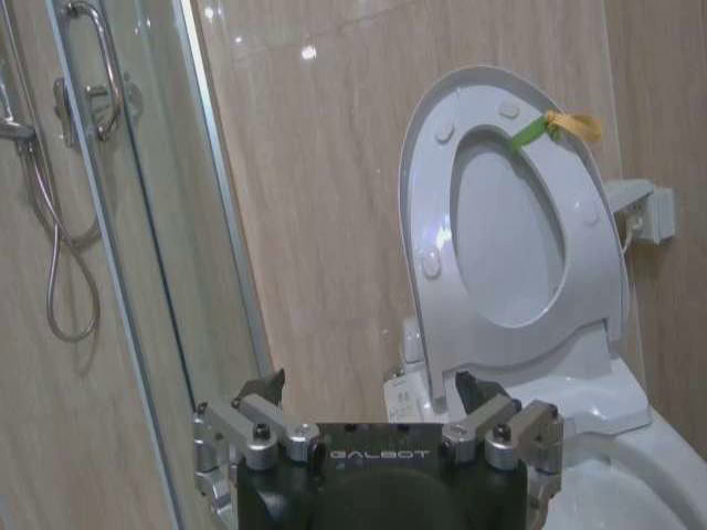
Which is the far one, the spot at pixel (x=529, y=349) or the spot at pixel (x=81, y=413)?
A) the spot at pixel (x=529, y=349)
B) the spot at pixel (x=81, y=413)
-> B
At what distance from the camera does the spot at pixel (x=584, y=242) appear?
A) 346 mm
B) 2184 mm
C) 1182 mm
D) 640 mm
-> D
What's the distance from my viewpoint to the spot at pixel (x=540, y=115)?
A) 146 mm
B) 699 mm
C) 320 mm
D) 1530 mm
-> B
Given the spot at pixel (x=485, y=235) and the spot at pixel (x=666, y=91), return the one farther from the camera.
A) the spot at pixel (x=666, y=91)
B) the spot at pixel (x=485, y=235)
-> A
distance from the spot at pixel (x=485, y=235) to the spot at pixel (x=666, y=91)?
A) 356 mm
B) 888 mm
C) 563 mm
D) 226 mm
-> C
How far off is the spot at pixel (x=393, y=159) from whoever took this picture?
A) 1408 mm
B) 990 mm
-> B
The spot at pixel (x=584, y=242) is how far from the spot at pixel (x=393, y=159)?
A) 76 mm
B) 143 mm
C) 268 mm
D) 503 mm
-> D
